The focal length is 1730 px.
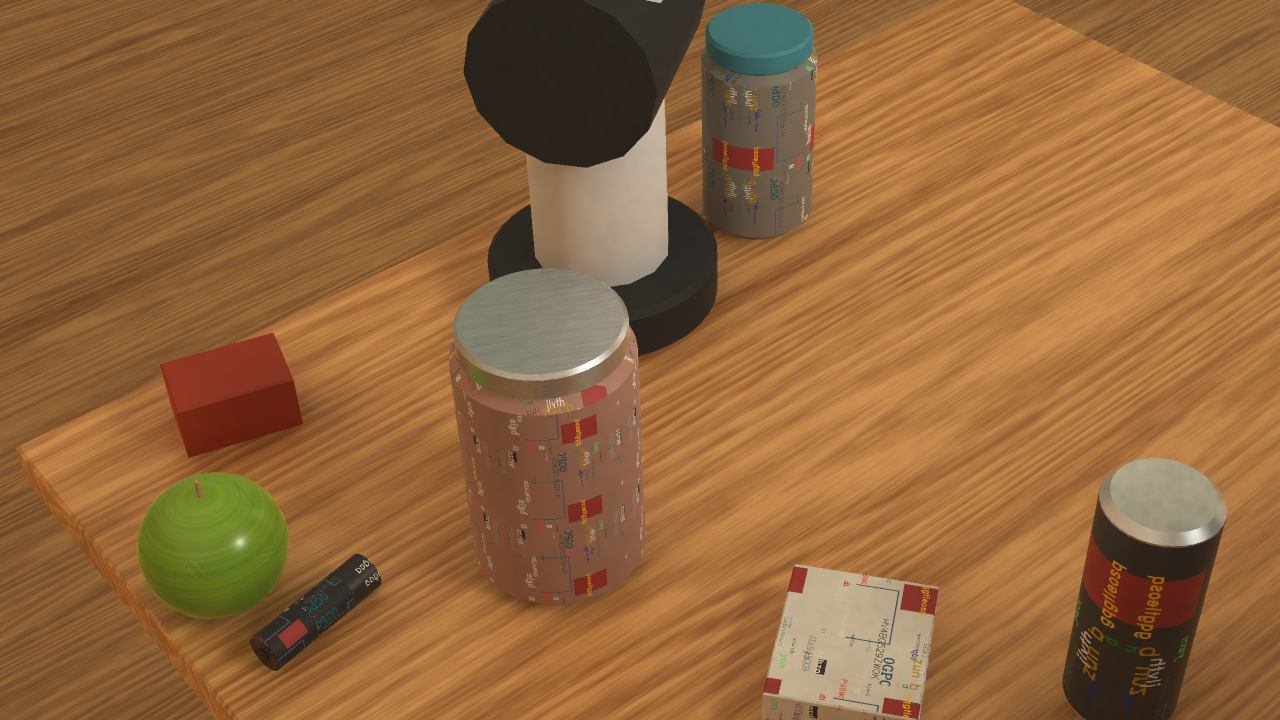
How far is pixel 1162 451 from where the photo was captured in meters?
0.950

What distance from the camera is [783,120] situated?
104.9cm

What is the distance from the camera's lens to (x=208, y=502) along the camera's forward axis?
0.846 metres

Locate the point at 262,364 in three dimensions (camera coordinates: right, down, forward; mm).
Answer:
(-213, 3, 976)

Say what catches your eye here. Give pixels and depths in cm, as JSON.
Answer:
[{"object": "jar", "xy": [550, 434], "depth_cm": 79.7}, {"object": "block", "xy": [231, 394], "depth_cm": 95.7}]

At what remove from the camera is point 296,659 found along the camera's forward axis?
33.75 inches

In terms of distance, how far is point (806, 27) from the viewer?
1.043 metres

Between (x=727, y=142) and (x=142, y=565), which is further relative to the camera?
(x=727, y=142)

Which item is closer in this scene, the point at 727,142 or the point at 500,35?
the point at 500,35

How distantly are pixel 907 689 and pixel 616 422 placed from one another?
182 mm

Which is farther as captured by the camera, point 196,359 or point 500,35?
point 196,359

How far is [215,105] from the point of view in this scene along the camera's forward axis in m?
2.665

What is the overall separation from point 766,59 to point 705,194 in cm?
11.8

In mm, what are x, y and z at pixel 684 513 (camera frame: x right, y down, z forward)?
(24, 82, 926)

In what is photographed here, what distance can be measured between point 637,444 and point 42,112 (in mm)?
2082

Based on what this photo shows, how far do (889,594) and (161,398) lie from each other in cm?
44.5

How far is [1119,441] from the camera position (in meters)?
0.957

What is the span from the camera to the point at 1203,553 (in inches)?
28.66
